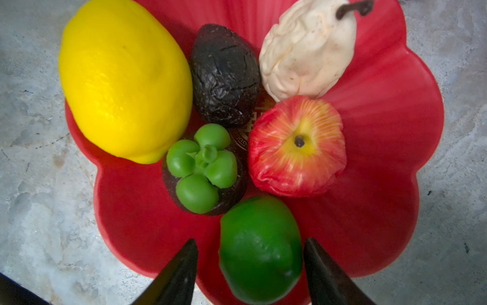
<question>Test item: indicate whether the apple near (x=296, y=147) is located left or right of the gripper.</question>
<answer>right</answer>
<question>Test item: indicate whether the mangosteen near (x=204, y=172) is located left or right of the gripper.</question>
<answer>left</answer>
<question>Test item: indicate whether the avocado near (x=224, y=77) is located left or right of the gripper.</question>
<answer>left</answer>
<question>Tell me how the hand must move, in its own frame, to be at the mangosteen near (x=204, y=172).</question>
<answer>left by 2.7 cm; up by 3.3 cm; forward by 2.2 cm</answer>
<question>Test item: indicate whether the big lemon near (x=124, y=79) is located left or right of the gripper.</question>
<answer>left</answer>
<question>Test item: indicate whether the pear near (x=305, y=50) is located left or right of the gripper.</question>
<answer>right</answer>
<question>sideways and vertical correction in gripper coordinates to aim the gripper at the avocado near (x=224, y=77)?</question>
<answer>left by 1.7 cm; up by 7.8 cm</answer>
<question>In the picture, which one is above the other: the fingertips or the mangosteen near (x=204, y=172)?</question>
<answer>the mangosteen near (x=204, y=172)</answer>
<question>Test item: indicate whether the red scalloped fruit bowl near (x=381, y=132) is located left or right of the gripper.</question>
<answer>right</answer>
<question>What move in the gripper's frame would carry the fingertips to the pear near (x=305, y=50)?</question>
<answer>right by 3.1 cm; up by 9.2 cm; forward by 4.8 cm</answer>
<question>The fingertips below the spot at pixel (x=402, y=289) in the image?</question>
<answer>no</answer>
